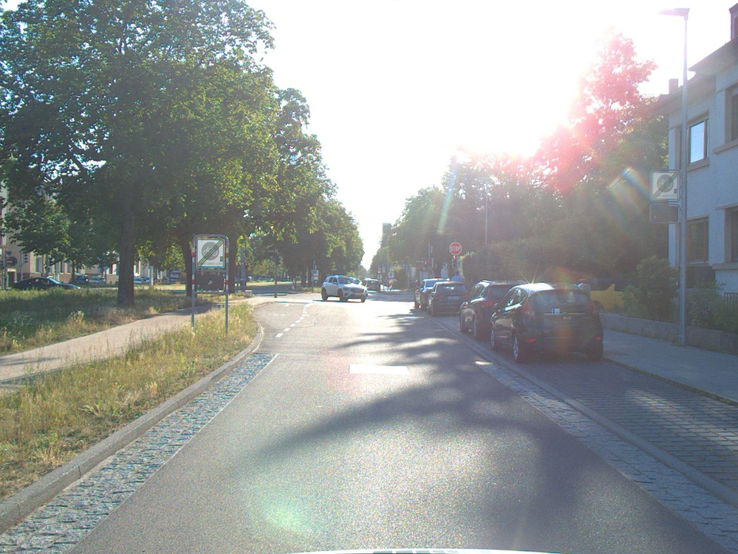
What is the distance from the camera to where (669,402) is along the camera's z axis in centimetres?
960

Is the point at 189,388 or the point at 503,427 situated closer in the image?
the point at 503,427

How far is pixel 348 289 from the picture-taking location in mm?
49777

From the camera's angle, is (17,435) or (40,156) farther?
(40,156)

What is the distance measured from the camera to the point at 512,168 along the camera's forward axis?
49.0m

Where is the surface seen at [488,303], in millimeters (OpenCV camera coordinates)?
(3036, 647, 18811)

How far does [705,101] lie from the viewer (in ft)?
72.6

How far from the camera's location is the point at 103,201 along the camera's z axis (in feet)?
81.7

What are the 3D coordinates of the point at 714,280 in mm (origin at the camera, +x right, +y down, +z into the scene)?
(8406, 94, 17887)

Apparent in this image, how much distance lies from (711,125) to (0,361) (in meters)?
19.5

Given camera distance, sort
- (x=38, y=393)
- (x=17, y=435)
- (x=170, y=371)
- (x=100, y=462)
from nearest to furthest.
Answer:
(x=100, y=462) → (x=17, y=435) → (x=38, y=393) → (x=170, y=371)

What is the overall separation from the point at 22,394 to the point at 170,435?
6.81 feet

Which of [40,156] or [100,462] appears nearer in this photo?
[100,462]

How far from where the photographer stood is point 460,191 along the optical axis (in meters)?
52.3

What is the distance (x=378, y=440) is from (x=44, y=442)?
3.07 meters

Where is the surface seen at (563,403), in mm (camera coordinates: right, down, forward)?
(2602, 1606, 9865)

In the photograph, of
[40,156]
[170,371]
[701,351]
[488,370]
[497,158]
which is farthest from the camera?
[497,158]

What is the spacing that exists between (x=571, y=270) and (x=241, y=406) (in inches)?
988

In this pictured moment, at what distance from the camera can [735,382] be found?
10700 millimetres

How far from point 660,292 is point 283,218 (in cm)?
2973

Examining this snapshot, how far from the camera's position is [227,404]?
9.51m

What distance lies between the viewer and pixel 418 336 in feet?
68.0

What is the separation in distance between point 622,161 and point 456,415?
71.9ft
